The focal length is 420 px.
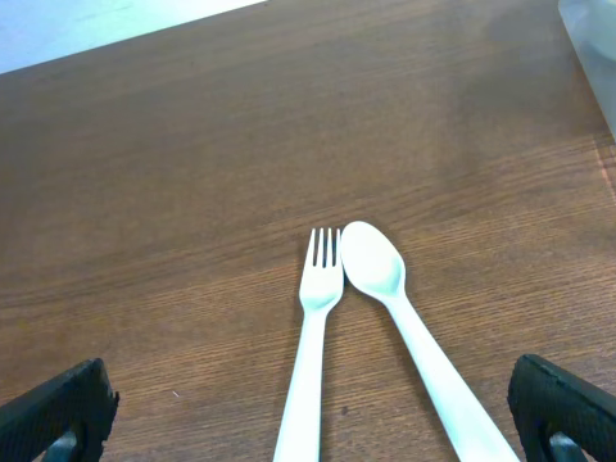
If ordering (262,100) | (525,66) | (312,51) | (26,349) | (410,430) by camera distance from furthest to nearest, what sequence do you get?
(312,51)
(262,100)
(525,66)
(26,349)
(410,430)

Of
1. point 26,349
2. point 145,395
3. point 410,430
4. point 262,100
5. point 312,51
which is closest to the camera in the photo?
point 410,430

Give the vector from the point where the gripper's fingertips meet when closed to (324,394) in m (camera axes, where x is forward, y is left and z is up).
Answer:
(0.115, -0.007, -0.049)

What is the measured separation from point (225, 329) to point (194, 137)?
0.658ft

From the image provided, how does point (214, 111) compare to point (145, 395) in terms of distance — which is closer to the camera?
point (145, 395)

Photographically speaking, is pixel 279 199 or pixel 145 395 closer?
pixel 145 395

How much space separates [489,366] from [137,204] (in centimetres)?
27.6

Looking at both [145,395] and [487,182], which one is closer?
[145,395]

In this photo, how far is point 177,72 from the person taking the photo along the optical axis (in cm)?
46.6

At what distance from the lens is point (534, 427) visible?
0.279 feet

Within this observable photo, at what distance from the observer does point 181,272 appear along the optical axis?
0.922 ft

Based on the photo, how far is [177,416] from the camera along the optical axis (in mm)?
220

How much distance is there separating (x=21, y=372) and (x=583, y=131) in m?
0.402

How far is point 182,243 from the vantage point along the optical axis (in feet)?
0.979

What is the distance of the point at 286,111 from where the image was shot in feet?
1.226

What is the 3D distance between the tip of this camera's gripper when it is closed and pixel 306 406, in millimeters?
119

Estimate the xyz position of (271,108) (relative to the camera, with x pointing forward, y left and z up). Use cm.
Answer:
(38.2, 3.3, 11.2)

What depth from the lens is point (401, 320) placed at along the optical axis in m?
0.222

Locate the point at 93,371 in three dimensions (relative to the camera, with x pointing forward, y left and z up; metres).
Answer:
(0.090, 0.046, -0.030)

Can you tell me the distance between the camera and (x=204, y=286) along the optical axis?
0.886 ft

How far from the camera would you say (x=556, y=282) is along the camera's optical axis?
0.722 feet

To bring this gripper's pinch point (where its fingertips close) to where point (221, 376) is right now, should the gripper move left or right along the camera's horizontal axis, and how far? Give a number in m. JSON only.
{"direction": "left", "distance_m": 0.049}

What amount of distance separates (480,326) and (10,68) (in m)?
0.670

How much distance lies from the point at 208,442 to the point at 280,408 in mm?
39

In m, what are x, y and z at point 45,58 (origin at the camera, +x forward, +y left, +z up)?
(0.568, 0.356, 0.234)

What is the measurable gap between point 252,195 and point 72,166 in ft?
0.647

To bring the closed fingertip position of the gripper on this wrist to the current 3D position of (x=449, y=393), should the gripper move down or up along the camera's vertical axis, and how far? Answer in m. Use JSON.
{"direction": "down", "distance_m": 0.042}
